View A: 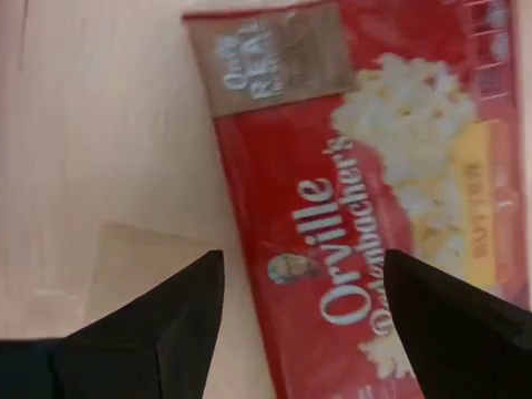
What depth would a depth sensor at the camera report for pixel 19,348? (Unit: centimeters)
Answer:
3.5 centimeters.
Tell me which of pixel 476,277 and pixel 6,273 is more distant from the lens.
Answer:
Pixel 476,277.
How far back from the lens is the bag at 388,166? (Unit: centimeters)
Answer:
12.6 centimeters.
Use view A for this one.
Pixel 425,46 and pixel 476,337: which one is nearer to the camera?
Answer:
Pixel 476,337.
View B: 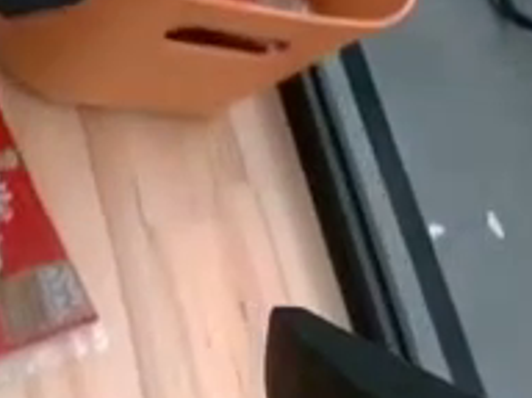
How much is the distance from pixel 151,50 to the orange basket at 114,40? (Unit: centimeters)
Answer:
1.8 centimeters.
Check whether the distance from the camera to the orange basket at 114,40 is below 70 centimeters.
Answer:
Yep.
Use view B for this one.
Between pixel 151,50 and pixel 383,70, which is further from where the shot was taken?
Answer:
Pixel 383,70.
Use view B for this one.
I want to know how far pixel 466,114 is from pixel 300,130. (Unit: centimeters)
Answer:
170.2 centimeters.
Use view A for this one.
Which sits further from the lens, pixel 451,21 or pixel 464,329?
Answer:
Pixel 451,21.
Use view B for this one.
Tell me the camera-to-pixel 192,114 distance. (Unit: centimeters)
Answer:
47.5 centimeters.
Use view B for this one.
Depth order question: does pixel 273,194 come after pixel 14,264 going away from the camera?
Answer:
Yep.
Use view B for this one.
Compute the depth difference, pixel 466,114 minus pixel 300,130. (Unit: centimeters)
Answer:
164.6 centimeters.
